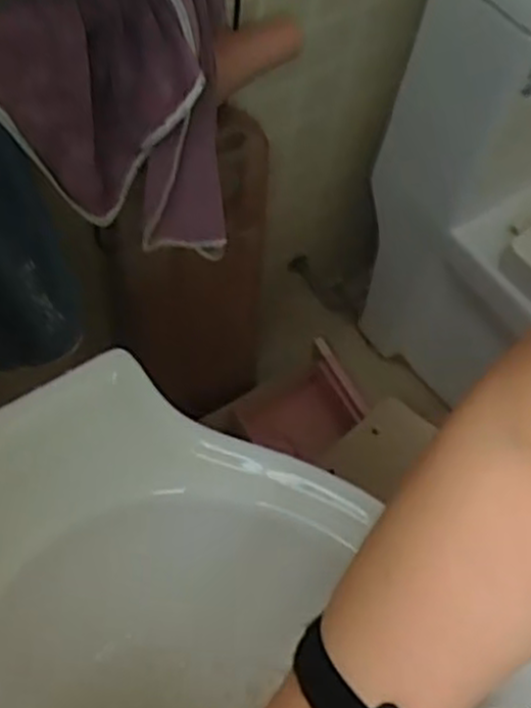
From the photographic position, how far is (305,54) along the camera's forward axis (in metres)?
0.88

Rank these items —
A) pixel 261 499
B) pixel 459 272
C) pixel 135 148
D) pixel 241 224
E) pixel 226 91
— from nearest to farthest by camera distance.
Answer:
pixel 261 499, pixel 135 148, pixel 226 91, pixel 241 224, pixel 459 272

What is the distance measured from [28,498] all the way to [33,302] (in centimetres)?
28.2

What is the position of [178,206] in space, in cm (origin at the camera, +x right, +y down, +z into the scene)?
(-7.9, -13.4, 72.5)

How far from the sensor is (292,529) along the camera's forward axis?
49.6 cm

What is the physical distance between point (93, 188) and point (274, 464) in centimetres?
29.0

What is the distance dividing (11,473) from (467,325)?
36.04 inches

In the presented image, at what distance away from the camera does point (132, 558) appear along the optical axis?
19.37 inches

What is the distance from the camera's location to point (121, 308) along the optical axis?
0.99m

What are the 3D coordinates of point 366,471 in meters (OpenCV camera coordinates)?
(0.140, 0.164, 1.132)

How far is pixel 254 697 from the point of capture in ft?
1.68

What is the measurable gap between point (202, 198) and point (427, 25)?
352 millimetres

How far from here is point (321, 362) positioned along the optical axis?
1.22m

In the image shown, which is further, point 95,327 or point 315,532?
point 95,327

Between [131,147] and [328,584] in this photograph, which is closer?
[328,584]

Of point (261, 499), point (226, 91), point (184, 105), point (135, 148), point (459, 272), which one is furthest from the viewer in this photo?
point (459, 272)

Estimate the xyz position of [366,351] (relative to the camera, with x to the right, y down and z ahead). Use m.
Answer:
(0.169, -0.004, 1.358)

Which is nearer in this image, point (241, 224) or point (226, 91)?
point (226, 91)

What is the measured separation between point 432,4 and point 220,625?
67.4 cm

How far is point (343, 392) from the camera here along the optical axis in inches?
48.05

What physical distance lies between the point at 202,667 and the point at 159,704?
0.112 feet

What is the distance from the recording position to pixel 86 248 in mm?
894

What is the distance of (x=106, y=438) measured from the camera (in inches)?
19.68
